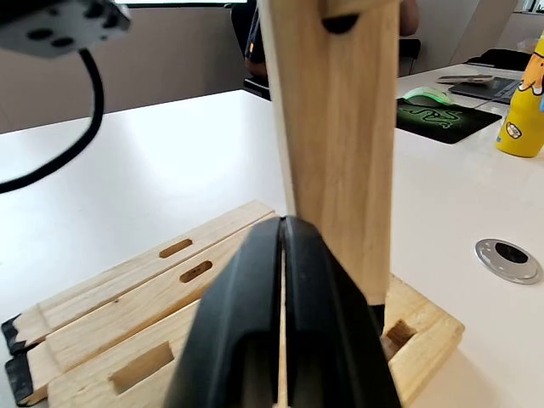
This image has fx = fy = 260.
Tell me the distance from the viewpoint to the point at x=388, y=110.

Approx. 9 centimeters

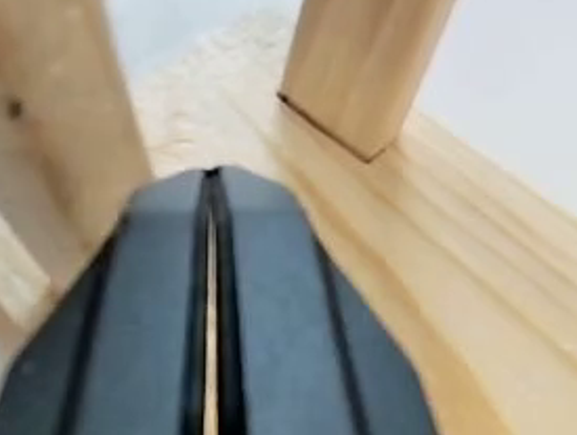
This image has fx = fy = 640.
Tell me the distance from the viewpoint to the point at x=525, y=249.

Approx. 18 centimeters

